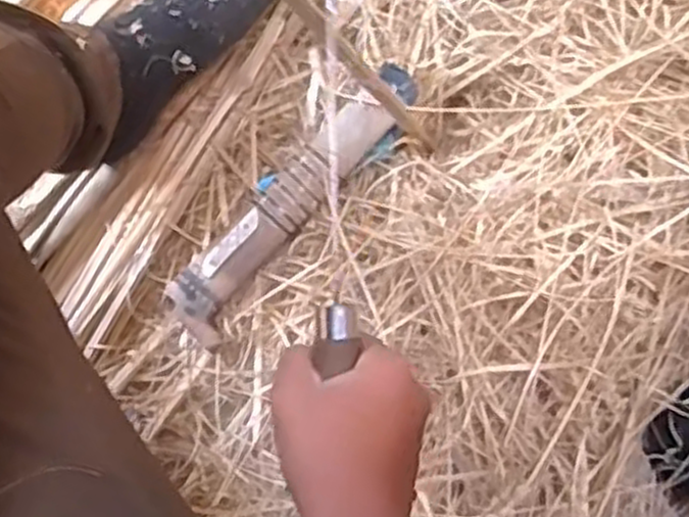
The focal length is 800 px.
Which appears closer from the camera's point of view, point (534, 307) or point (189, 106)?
point (534, 307)

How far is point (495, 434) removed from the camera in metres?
0.64

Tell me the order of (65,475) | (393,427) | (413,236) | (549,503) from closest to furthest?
(65,475) < (393,427) < (549,503) < (413,236)

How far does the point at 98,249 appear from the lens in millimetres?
751

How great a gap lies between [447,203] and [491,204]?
4.5cm

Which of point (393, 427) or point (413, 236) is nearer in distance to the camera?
point (393, 427)

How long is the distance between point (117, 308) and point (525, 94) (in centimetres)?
41.4

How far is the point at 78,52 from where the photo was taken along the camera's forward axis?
55.8 cm

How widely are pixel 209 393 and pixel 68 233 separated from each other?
0.661 feet

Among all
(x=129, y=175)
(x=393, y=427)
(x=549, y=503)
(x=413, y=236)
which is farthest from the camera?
(x=129, y=175)

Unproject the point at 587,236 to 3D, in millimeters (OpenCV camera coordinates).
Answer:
(189, -17, 629)

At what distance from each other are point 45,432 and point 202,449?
1.202ft

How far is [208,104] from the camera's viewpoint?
2.543 ft

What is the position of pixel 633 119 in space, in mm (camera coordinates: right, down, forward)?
(230, -111, 644)

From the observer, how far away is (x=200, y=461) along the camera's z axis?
694 mm

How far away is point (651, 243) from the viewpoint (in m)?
0.64

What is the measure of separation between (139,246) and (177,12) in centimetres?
21.0

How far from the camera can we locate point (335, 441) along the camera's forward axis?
41.1 centimetres

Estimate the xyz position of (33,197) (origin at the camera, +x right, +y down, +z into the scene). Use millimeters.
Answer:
(-280, -55, 721)

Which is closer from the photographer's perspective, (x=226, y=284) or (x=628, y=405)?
(x=628, y=405)

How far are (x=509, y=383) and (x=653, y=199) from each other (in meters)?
0.18

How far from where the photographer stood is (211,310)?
699 mm

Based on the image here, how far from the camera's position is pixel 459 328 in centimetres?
63.7
